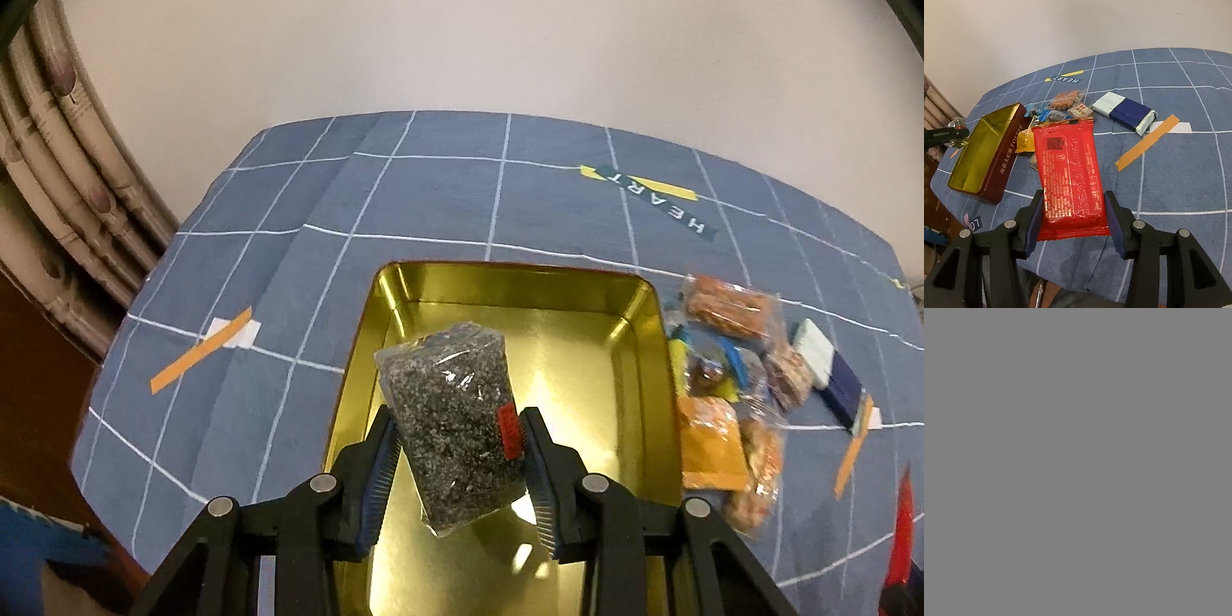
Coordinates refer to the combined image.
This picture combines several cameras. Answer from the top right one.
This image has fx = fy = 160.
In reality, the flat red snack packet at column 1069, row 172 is 4.8 cm wide.
